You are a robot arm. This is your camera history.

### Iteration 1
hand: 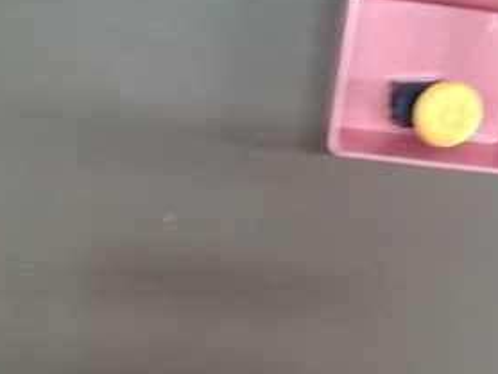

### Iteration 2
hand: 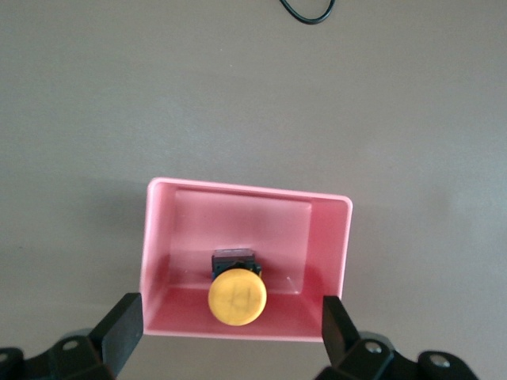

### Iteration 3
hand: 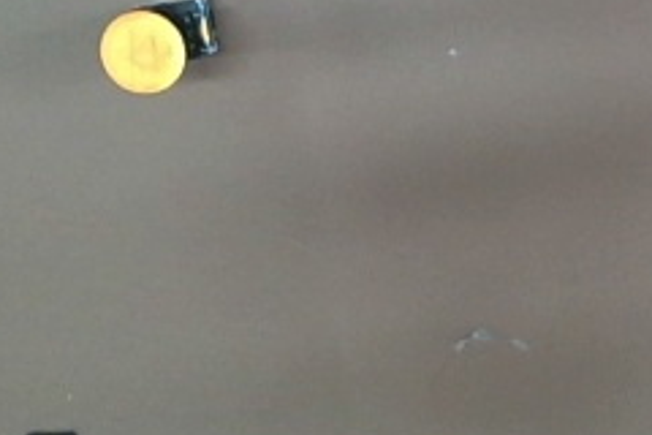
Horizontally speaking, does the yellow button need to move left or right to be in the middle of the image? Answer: right
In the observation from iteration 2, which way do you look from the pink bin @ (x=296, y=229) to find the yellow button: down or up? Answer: down
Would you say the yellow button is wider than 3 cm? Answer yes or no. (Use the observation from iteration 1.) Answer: yes
